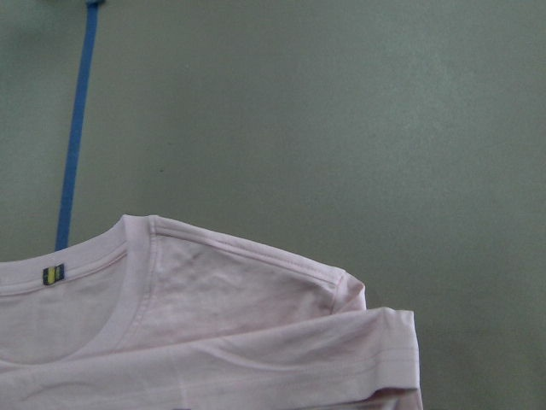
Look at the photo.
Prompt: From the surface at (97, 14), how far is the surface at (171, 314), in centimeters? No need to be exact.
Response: 26

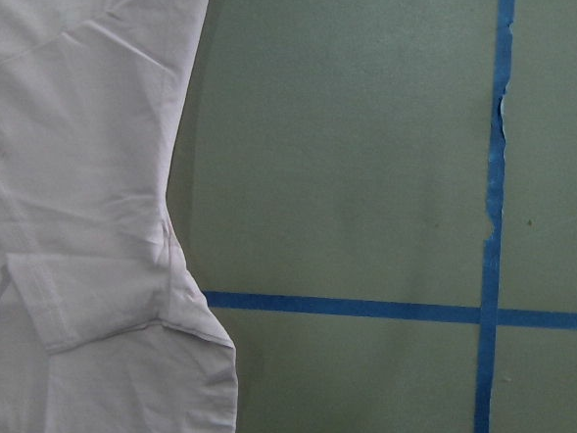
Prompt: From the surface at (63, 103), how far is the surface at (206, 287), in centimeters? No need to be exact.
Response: 14

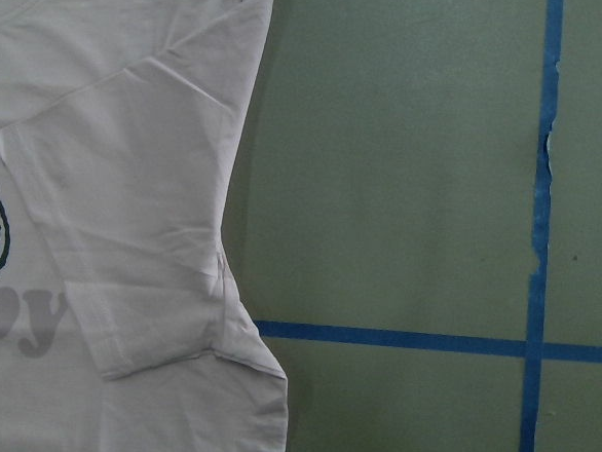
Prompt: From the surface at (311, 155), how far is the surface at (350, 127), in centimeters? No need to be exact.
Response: 3

